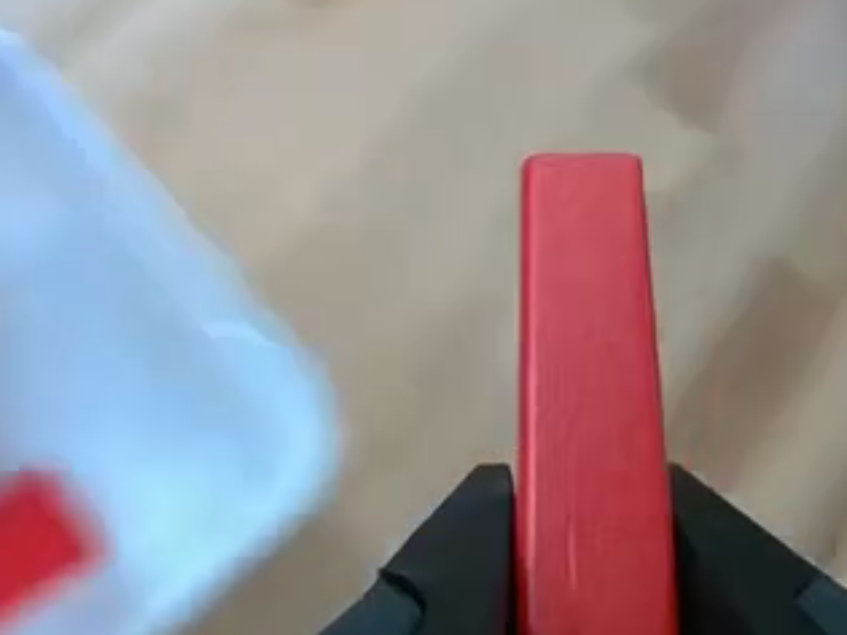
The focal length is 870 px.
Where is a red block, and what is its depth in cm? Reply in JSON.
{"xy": [595, 569], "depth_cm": 8.0}
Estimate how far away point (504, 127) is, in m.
0.313
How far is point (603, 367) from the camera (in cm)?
9.1
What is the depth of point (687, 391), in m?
0.312
